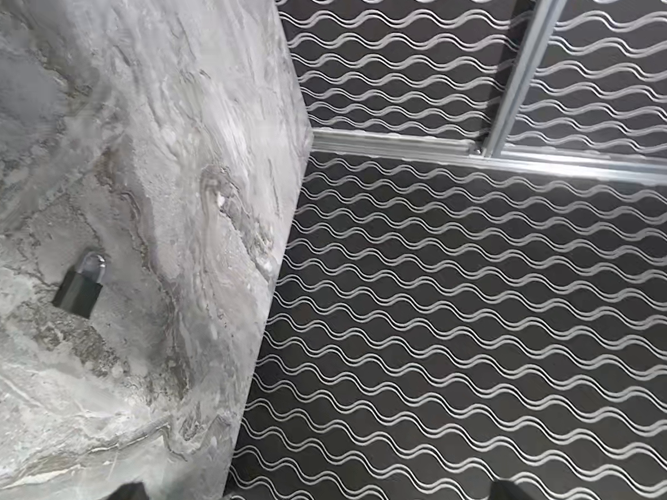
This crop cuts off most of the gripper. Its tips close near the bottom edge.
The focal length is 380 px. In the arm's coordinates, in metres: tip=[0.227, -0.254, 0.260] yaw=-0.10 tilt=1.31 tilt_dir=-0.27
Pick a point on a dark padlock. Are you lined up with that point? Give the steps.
Dark padlock: pixel (80, 291)
Going straight down, the gripper lands: left of the image
Offset right in the image ≈ 0.130 m
Offset up in the image ≈ -0.105 m
Image right, in the arm's axes = (cos(yaw), sin(yaw)) = (cos(-0.10), sin(-0.10)) = (0.995, -0.100)
Image up, in the arm's axes = (-sin(yaw), cos(yaw)) = (0.100, 0.995)
Move = offset right · image right + offset up · image up = 0.130 · (0.995, -0.100) + (-0.105) · (0.100, 0.995) = (0.119, -0.117) m
Goal = tip + move = (0.227, -0.254) + (0.119, -0.117) = (0.346, -0.371) m
Length of the move = √(0.119² + (-0.117)²) = 0.167 m
Lined up (within 0.02 m)? 0.167 ≥ 0.02, so no
